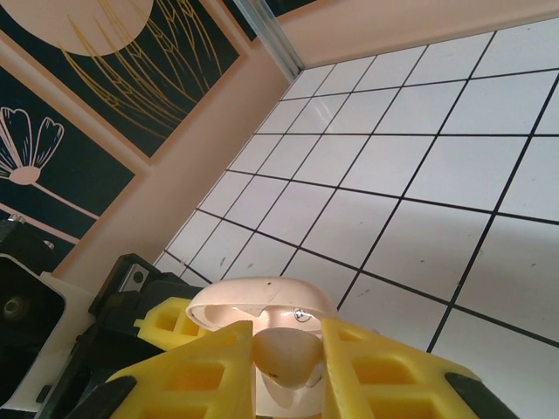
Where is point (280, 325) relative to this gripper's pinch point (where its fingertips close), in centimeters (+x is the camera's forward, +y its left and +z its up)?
(1.2, 0.2, 0.0)

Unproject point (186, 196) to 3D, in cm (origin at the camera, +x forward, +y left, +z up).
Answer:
(73.6, 19.8, 3.5)

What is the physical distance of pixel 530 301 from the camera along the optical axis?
265 mm

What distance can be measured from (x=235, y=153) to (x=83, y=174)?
29.0cm

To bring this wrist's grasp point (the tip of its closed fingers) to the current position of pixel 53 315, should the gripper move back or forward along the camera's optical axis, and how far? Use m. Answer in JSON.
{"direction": "forward", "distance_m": 0.041}

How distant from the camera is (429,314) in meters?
0.303

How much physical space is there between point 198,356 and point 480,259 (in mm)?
306

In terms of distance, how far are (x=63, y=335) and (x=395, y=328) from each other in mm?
265

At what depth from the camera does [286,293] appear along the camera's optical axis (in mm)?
104

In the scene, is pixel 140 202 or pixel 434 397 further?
pixel 140 202

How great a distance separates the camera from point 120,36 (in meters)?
0.619

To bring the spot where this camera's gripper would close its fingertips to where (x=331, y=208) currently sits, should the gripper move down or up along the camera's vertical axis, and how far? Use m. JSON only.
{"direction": "up", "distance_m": 0.041}

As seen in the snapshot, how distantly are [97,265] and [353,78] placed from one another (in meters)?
0.595

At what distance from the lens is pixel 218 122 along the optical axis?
0.759m

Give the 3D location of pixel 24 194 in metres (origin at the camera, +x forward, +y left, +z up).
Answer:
(0.568, 0.425, 0.032)

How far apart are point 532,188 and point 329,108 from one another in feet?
1.211

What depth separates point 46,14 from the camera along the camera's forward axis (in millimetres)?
550

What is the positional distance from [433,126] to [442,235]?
0.168 metres

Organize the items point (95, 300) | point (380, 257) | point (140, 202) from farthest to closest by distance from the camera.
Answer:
point (140, 202) → point (380, 257) → point (95, 300)

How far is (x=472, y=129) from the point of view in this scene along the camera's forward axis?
0.399 m

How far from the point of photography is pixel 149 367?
0.068 meters

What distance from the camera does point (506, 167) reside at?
0.345 m

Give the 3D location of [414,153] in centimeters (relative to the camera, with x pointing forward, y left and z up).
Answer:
(43.0, -16.9, 7.5)

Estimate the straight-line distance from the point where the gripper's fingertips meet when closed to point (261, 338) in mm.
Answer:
7

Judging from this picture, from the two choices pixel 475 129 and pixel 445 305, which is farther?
pixel 475 129

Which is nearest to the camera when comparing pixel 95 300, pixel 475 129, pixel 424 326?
pixel 95 300

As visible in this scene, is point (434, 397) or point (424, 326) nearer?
point (434, 397)
